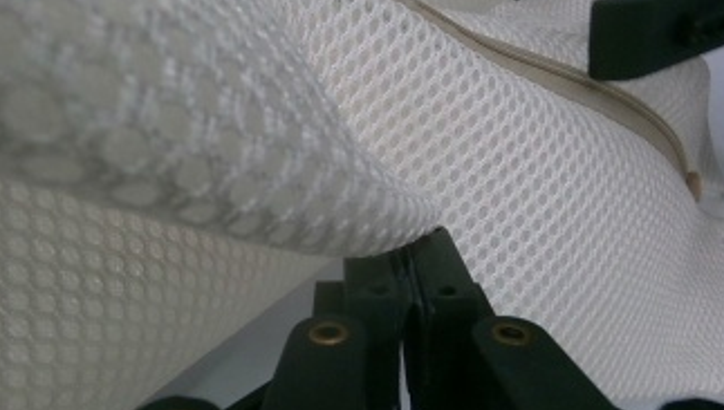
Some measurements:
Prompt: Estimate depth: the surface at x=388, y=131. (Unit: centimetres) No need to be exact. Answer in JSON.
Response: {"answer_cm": 12}

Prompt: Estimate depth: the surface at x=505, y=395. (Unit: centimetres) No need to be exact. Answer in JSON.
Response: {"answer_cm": 6}

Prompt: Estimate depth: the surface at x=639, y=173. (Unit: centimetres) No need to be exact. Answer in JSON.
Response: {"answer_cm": 17}

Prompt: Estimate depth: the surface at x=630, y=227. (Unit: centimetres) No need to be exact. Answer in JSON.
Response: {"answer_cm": 16}

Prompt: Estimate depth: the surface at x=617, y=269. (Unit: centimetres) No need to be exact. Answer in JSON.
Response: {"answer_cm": 15}

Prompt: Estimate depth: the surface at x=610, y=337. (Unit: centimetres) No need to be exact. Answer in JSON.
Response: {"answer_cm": 15}

